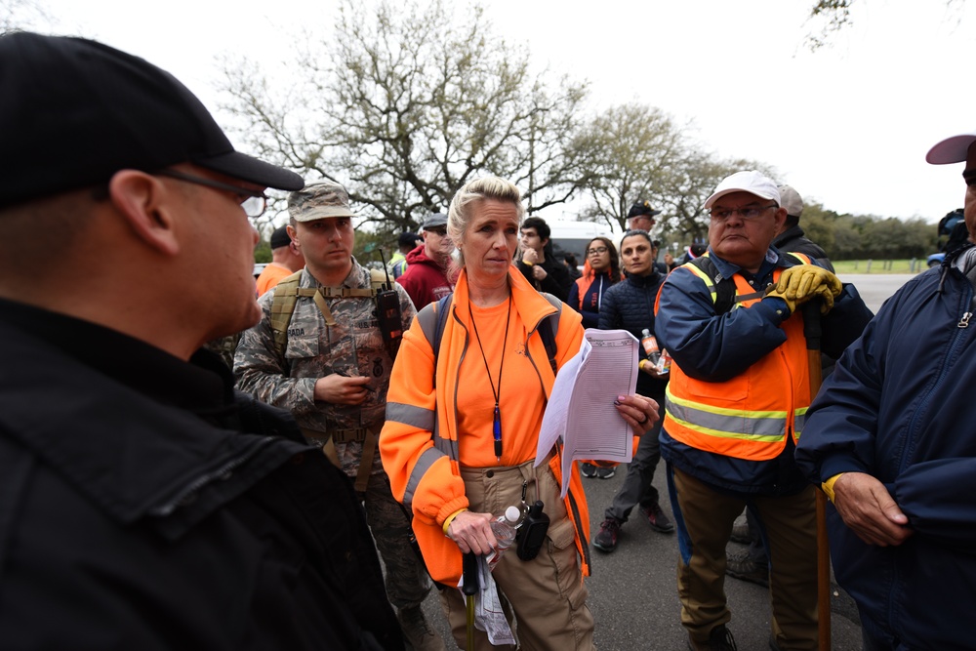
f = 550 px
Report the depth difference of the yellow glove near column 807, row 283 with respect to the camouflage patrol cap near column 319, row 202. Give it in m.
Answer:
-0.19 m
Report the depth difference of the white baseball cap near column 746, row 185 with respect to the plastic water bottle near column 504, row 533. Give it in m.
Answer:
0.25 m
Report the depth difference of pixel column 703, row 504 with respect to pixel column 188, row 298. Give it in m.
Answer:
0.80 m
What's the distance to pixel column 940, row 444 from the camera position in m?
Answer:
0.91 m
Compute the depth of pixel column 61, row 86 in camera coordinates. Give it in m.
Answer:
0.55 m
